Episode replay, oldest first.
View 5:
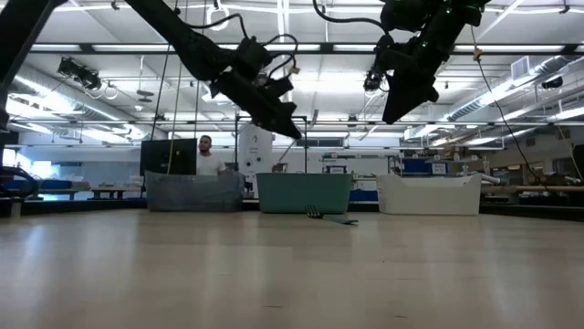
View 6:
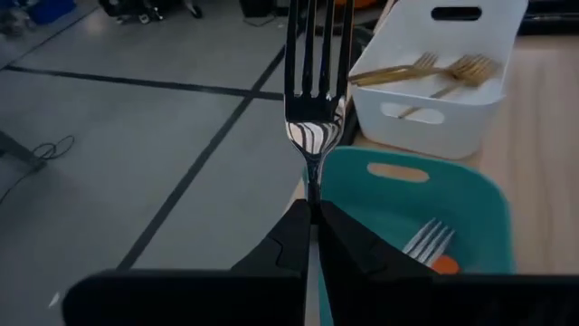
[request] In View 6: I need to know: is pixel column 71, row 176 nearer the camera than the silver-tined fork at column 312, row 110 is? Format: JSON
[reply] {"answer": false}
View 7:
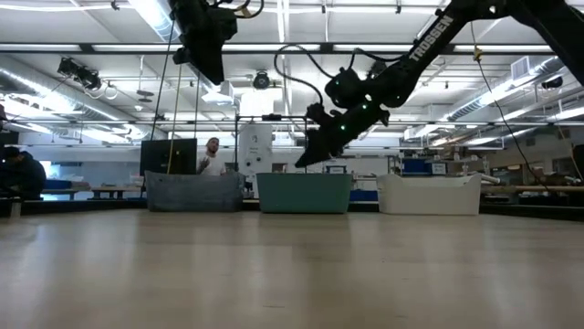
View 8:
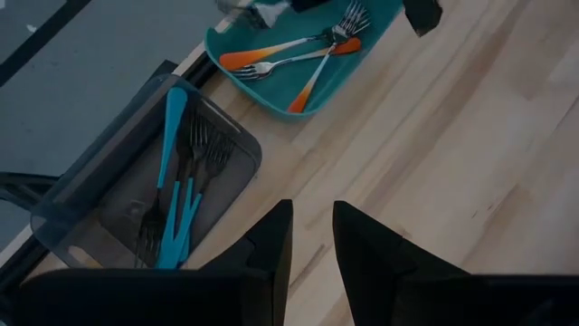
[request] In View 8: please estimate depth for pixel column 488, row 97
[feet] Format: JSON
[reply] {"answer_ft": 1.3}
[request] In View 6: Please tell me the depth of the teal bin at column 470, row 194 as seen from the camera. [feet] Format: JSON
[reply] {"answer_ft": 0.7}
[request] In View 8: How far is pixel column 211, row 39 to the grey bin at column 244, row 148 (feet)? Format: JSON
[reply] {"answer_ft": 0.4}
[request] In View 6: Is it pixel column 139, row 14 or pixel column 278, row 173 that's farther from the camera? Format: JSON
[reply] {"answer": "pixel column 139, row 14"}
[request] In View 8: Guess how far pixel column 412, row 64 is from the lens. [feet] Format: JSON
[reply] {"answer_ft": 1.3}
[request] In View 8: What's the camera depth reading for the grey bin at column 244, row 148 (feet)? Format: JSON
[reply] {"answer_ft": 1.2}
